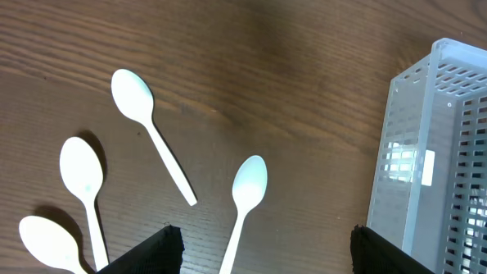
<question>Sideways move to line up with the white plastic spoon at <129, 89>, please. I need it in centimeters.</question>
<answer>The left-right offset of the white plastic spoon at <129, 89> with respect to the end effector is 14.7 cm to the left.</answer>
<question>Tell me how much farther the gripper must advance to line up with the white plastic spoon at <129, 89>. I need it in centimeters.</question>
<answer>The remaining forward travel before the fingers are even with the white plastic spoon at <129, 89> is 21.6 cm.</answer>
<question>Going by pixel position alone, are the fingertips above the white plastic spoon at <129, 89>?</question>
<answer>No.</answer>
